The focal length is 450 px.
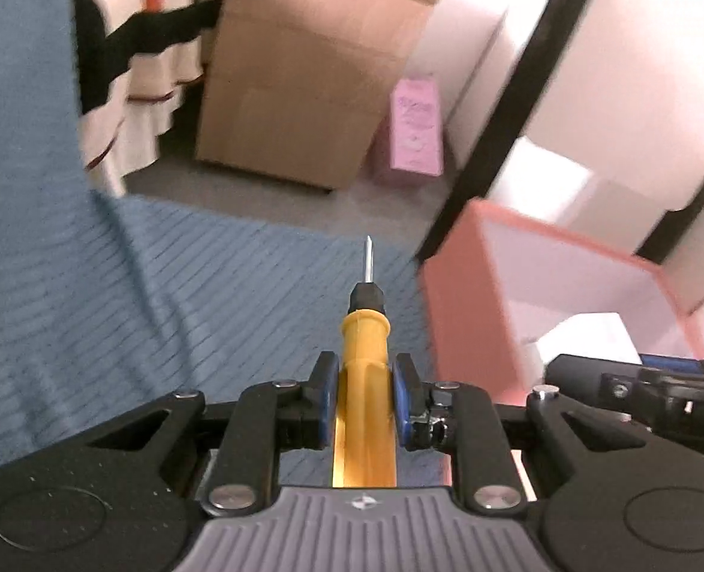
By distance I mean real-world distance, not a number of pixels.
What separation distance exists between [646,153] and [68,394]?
59.9cm

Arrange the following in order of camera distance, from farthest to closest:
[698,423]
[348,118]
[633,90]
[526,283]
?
[348,118] → [526,283] → [633,90] → [698,423]

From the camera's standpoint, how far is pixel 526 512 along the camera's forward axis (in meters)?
0.057

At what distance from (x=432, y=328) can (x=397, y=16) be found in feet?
2.187

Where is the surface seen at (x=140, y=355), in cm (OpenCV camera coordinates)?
(-16.9, 5.7, 32.8)

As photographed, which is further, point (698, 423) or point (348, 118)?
point (348, 118)

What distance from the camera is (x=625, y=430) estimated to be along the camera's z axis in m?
0.075

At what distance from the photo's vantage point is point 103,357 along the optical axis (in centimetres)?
31.6

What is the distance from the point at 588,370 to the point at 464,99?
4.531 feet

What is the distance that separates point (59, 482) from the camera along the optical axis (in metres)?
0.056

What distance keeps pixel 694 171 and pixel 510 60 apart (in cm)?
84.3

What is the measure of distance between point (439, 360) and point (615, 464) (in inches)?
13.70

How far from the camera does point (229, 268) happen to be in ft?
1.355

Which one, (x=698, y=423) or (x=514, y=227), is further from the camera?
(x=514, y=227)

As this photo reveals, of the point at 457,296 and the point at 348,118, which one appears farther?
the point at 348,118

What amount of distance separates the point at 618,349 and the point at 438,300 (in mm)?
258

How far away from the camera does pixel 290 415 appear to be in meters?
0.098

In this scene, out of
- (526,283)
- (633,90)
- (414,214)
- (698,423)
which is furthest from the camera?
(414,214)

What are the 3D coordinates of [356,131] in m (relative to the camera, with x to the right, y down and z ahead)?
(0.009, -0.356, 0.991)

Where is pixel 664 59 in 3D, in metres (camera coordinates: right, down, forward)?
(0.309, -0.220, 0.319)

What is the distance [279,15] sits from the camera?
29.95 inches

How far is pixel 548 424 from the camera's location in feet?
0.269

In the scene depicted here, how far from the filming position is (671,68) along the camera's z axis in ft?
1.069
